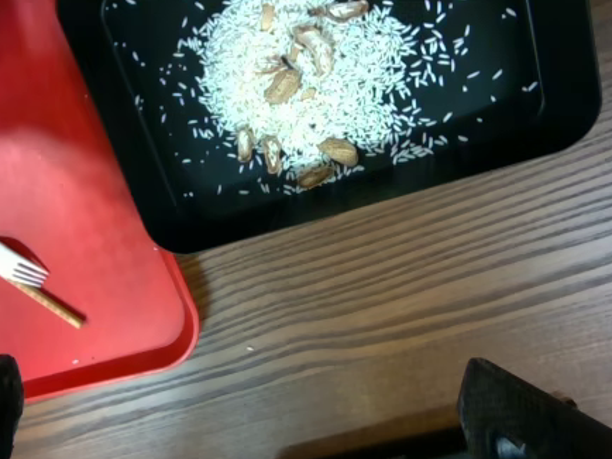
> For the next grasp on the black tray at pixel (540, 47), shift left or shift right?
right
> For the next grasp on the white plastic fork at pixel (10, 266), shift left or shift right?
left
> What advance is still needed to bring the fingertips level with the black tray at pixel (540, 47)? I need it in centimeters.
21.0
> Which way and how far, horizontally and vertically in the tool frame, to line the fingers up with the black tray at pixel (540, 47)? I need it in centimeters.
right 17.5, up 4.8
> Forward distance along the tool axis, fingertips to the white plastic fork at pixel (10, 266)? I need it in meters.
0.240
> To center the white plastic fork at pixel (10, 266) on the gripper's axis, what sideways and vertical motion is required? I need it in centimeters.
left 18.5, down 12.1
